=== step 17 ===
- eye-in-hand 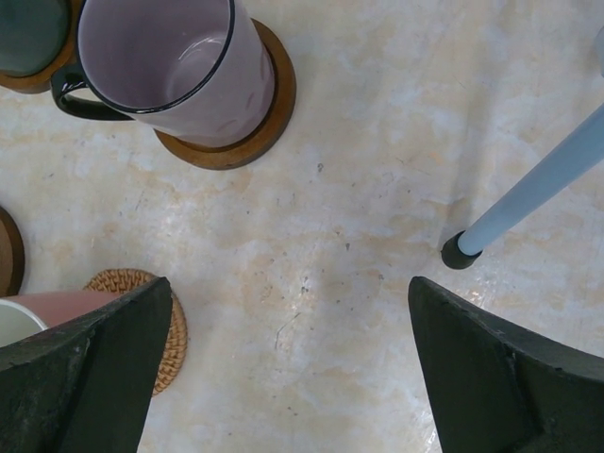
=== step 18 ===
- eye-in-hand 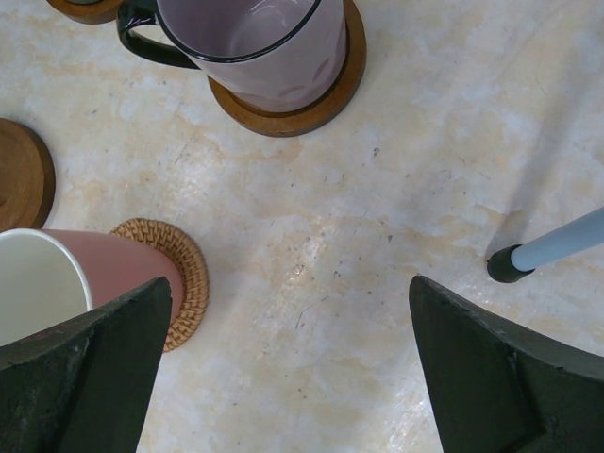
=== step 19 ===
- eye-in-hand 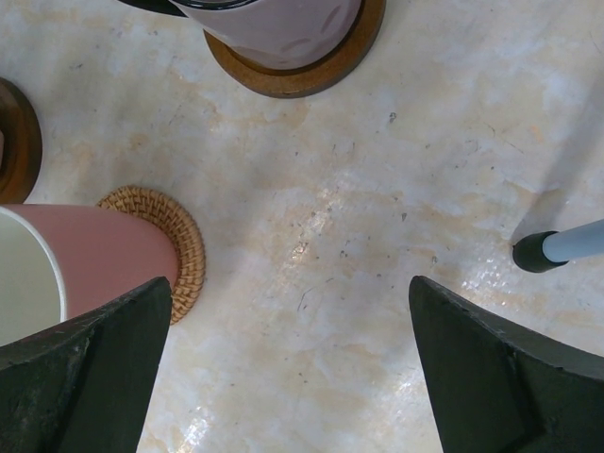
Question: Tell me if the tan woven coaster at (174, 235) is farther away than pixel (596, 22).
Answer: Yep

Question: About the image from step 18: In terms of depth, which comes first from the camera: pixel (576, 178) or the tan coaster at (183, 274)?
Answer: pixel (576, 178)

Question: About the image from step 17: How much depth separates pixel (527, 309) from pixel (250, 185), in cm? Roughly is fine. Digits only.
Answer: 4

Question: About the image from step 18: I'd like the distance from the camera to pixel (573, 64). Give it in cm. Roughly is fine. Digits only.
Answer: 24

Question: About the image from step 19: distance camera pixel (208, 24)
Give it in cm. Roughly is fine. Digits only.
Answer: 17

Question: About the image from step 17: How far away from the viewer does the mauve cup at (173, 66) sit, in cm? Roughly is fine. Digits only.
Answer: 28

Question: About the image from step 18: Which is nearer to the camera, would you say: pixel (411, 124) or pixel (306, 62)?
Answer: pixel (306, 62)

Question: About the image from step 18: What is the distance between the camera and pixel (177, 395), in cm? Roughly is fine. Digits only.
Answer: 29

